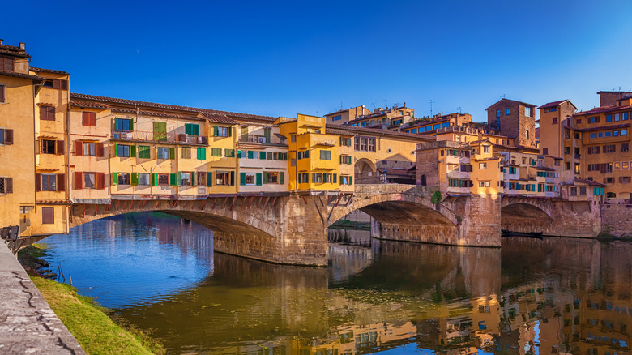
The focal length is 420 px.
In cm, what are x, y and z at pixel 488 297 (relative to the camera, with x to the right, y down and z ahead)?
(1247, 865, 3070)

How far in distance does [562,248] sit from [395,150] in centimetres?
2479

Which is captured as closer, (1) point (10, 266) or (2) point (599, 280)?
(1) point (10, 266)

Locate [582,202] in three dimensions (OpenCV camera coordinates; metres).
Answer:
(39.72, 3.69, 63.28)

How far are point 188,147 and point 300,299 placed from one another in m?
14.8

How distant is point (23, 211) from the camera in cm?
2483

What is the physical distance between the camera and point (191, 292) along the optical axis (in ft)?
98.0

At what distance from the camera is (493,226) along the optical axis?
5284cm

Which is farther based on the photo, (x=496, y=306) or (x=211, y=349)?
(x=496, y=306)

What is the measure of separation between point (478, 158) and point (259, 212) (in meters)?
31.1

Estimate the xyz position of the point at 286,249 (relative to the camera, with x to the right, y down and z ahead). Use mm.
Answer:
(-2737, 6637, 39250)

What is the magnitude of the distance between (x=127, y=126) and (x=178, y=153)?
4.15 metres

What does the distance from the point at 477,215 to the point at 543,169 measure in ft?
57.9

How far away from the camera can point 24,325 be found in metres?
6.09

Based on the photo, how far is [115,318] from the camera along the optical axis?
73.9 feet

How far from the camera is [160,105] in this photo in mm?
36031

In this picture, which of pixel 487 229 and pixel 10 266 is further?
pixel 487 229

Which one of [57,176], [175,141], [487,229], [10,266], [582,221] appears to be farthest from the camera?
[582,221]

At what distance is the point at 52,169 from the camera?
1070 inches

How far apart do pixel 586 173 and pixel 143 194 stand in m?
68.1

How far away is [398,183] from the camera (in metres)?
52.6

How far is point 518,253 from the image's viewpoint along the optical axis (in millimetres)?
50781

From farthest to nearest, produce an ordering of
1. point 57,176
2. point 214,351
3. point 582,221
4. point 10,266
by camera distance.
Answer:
1. point 582,221
2. point 57,176
3. point 214,351
4. point 10,266
